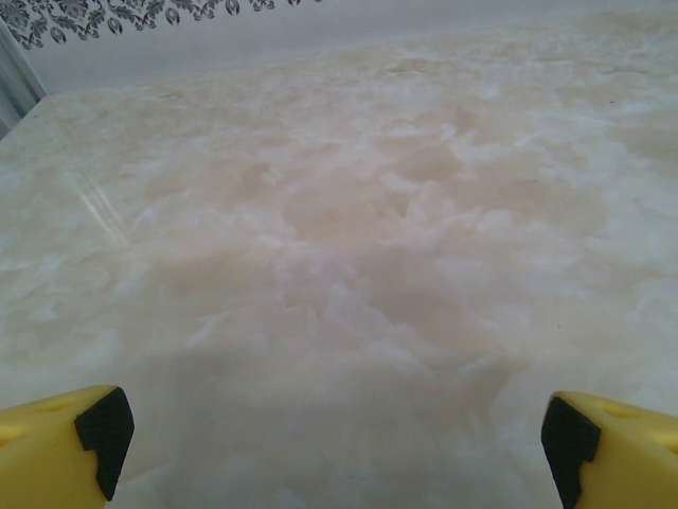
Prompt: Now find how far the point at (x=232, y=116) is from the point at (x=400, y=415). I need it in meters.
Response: about 0.270 m

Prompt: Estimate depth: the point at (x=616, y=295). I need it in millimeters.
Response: about 174 mm

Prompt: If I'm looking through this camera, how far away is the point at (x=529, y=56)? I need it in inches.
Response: about 13.2 in

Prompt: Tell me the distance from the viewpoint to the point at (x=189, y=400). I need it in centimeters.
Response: about 16.7 cm

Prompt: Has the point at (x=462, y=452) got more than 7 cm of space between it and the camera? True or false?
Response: true

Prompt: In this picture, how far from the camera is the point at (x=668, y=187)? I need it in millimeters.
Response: about 213 mm

